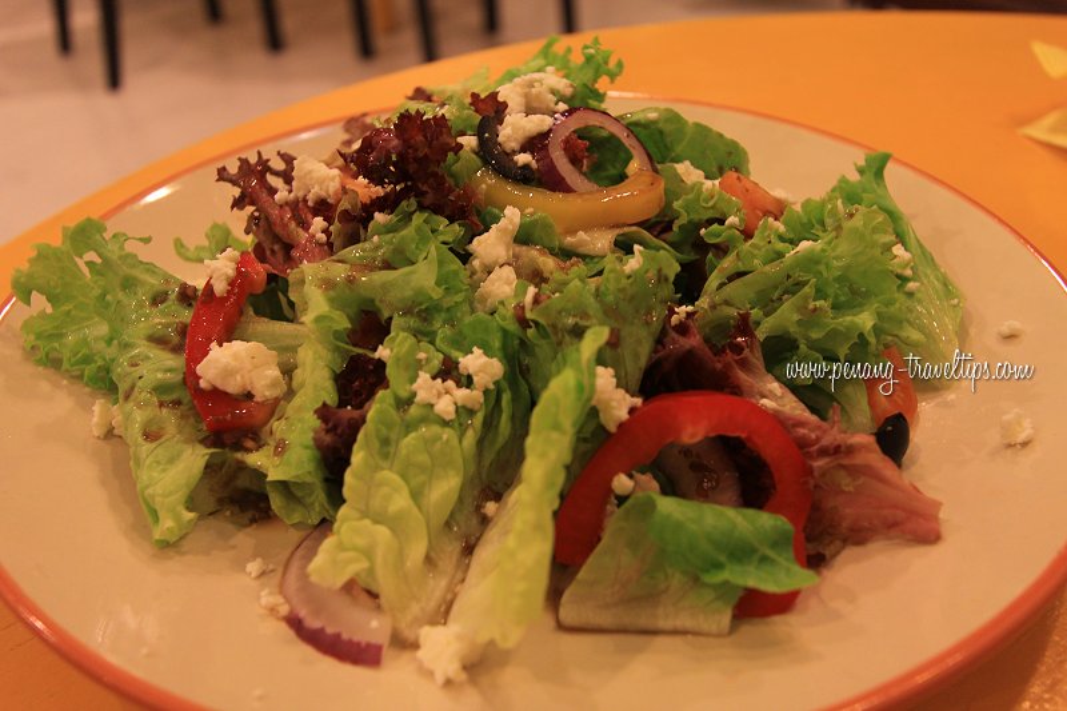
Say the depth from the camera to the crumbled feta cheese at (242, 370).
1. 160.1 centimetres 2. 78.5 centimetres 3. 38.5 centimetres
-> 3.
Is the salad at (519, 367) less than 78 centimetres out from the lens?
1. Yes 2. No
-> 1.
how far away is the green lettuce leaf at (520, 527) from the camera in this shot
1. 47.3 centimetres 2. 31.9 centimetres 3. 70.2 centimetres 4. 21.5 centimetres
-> 2.
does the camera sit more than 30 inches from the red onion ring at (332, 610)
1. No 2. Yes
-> 1.
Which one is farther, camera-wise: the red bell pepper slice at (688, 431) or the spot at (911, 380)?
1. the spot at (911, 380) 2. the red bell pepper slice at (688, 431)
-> 1.
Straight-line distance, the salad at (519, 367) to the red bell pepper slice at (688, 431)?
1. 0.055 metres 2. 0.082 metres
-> 1.
